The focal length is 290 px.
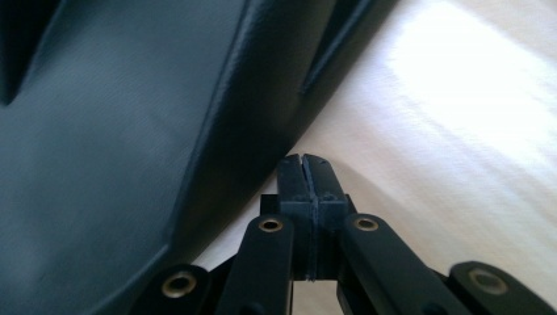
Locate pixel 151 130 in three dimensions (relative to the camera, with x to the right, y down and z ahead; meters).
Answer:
(-0.049, -0.010, 0.110)

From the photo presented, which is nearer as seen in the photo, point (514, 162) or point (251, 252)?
point (251, 252)

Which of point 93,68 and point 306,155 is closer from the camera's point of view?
point 306,155

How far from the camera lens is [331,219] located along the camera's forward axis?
0.078 meters

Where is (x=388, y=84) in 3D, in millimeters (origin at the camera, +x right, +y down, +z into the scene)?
(43, -28, 111)

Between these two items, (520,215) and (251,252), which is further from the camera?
(520,215)

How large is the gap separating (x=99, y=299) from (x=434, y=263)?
0.121 metres

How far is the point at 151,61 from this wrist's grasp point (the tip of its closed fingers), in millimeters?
74

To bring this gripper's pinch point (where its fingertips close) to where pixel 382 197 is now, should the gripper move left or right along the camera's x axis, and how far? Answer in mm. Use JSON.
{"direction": "right", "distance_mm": 31}

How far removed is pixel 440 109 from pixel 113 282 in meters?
0.135

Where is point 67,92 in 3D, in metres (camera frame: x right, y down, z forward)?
(-0.088, -0.027, 0.119)

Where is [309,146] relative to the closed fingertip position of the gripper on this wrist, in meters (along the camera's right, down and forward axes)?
(0.001, -0.010, -0.019)

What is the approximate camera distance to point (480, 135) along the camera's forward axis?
0.106m

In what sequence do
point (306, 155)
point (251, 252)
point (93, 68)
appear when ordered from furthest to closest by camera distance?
1. point (93, 68)
2. point (306, 155)
3. point (251, 252)

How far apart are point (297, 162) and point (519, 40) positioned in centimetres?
9.6

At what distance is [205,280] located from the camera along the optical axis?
56 mm

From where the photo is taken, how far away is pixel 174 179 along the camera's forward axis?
4.13 inches

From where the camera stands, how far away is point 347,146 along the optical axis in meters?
0.112

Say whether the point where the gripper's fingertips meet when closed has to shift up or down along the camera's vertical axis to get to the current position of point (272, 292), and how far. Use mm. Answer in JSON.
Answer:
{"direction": "down", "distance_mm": 17}

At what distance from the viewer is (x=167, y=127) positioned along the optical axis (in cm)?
10.9

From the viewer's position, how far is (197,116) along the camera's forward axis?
0.351 feet

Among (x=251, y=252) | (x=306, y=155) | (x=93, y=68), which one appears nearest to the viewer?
(x=251, y=252)

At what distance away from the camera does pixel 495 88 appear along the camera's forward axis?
0.349ft

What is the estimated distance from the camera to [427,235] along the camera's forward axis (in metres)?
0.106

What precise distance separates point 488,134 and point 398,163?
1.34 inches

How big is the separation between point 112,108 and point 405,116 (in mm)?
116

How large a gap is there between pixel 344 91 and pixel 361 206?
45 millimetres
